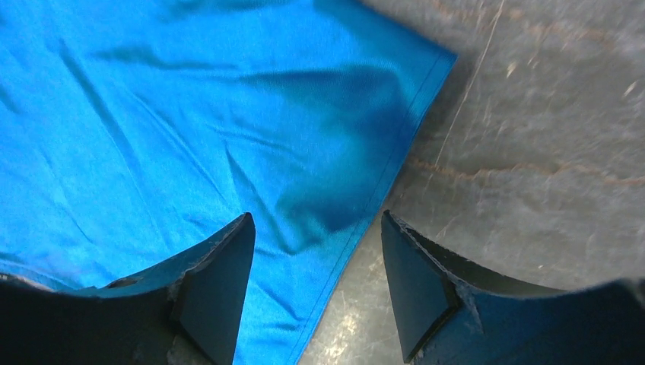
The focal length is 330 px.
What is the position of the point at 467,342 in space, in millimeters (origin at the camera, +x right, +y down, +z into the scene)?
(28, 31, 63)

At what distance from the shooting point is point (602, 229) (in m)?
0.132

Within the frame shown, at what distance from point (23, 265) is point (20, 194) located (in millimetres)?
56

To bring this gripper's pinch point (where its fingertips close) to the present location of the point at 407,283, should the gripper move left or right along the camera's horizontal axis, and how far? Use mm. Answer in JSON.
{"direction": "right", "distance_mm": 29}

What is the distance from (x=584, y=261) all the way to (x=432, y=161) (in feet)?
0.248

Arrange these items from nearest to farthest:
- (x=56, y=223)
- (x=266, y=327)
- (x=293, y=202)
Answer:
(x=293, y=202), (x=266, y=327), (x=56, y=223)

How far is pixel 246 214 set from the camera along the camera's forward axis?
14.2 cm

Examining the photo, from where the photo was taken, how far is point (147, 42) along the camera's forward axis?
0.161 meters

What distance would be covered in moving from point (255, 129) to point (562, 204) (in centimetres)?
13.8

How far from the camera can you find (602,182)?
0.419ft

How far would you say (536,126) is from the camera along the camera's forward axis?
129 mm

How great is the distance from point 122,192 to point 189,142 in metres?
0.061

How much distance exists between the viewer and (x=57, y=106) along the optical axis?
0.193m

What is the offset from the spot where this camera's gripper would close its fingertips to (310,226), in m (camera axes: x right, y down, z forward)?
(-0.004, 0.005, 0.018)

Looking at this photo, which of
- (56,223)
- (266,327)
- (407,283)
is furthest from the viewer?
(56,223)

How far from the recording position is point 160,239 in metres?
0.198

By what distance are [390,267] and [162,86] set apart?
0.143 m

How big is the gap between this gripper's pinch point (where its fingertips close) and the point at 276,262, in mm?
45

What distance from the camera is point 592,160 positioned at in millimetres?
126

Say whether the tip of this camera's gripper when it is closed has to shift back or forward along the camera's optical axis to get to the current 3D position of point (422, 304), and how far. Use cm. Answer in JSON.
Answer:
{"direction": "back", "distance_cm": 6.0}

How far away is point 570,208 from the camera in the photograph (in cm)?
13.3

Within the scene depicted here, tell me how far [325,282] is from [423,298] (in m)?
0.092

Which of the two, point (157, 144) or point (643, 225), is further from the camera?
point (157, 144)

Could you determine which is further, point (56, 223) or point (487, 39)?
point (56, 223)

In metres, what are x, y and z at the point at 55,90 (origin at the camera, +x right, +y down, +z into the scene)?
(-0.154, -0.054, 0.189)

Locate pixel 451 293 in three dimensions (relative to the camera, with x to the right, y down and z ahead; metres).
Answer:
(0.028, 0.023, 0.070)

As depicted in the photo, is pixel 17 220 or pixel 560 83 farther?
pixel 17 220
